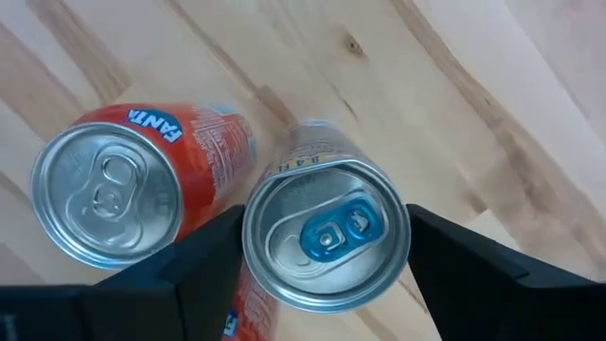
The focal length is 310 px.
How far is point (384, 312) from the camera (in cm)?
25.2
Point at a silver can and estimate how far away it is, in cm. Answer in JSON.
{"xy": [327, 230], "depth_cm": 9.4}
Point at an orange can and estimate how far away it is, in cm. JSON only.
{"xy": [137, 171], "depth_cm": 10.4}
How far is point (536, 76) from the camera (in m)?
0.21
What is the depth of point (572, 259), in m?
0.24
